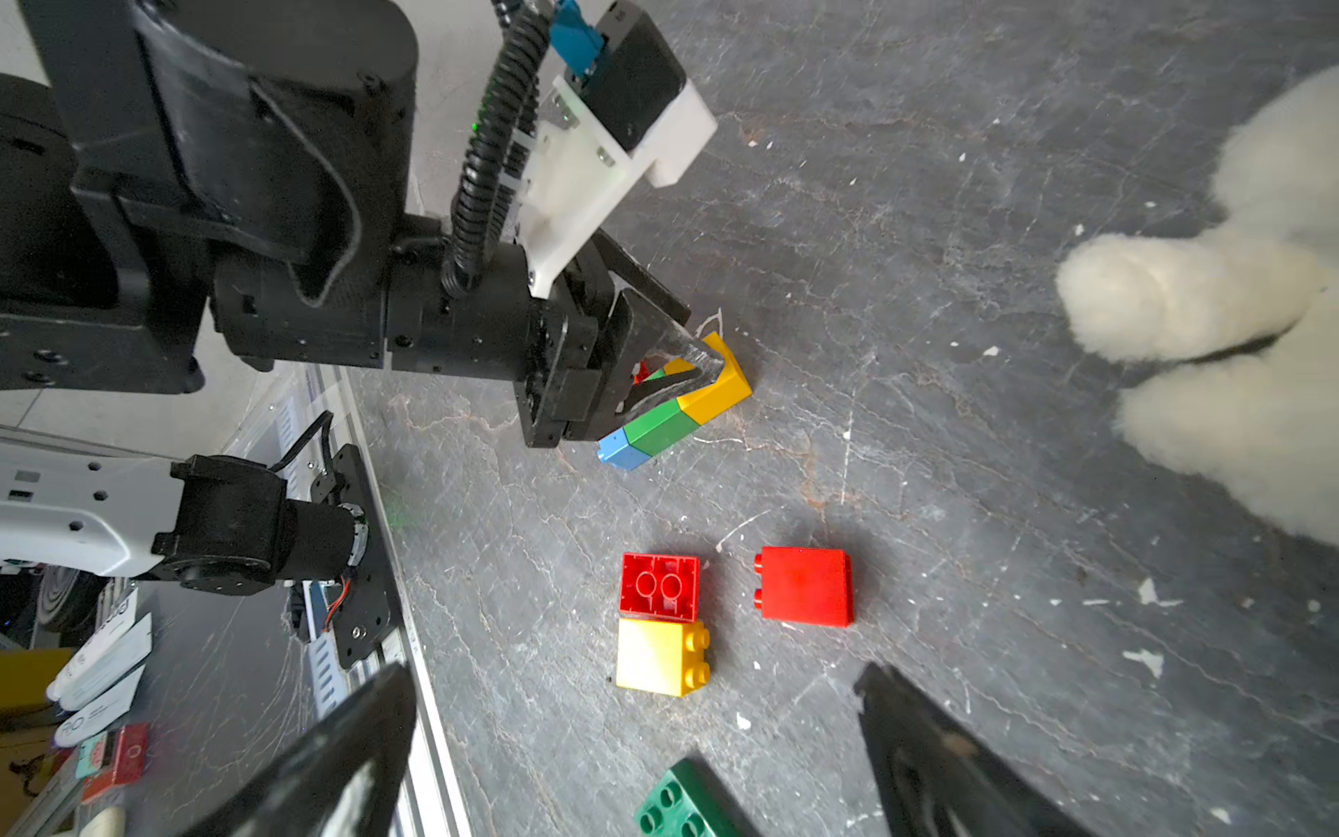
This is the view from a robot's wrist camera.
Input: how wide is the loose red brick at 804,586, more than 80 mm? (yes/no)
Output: no
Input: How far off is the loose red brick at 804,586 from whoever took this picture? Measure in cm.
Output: 22.0 cm
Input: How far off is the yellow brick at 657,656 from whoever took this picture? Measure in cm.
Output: 24.4 cm
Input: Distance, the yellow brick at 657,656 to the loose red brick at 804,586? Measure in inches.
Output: 3.3 in
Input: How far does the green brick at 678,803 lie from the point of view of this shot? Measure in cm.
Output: 23.0 cm
